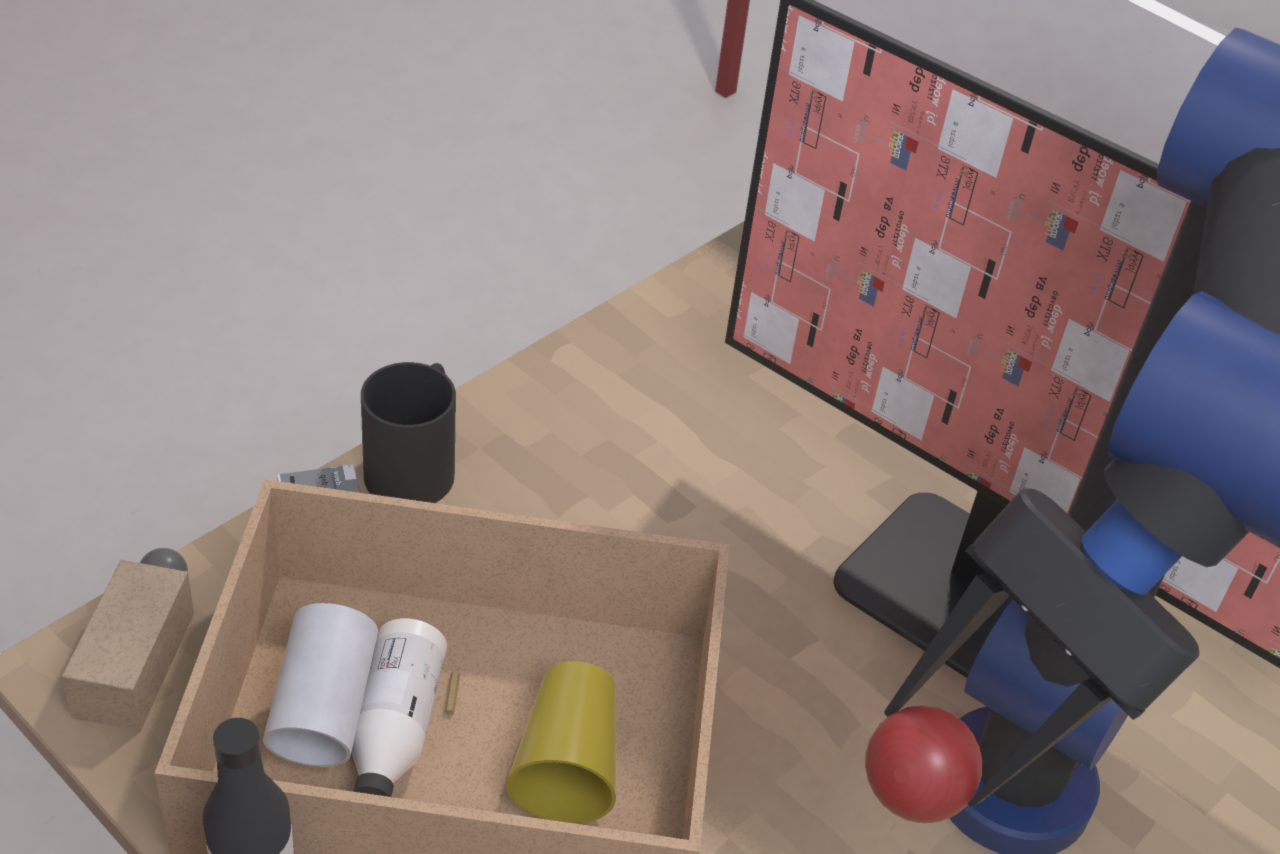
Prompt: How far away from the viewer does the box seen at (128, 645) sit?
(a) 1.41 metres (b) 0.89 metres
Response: (a)

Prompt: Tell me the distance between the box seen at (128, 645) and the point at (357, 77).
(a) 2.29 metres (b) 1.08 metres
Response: (a)

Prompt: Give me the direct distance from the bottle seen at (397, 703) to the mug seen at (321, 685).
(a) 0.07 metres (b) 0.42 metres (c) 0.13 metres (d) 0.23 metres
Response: (a)

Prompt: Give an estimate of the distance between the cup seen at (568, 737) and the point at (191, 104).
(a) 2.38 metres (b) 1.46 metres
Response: (a)

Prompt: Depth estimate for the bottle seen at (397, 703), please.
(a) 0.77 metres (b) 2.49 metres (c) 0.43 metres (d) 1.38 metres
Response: (d)

